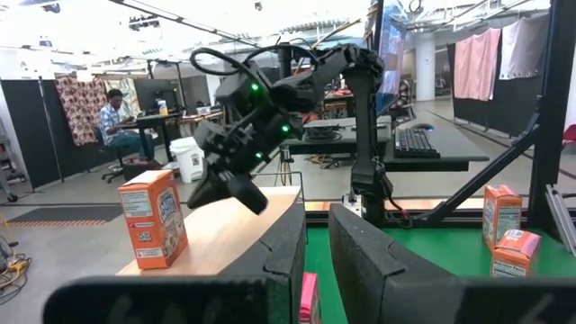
Q1. The orange box at <148, 193> sits on which side of the fingers, left or right?
A1. left

Q2. How far must you still advance to be level with the orange box at <148, 193> (inches)? Digits only.
A2. 9.3

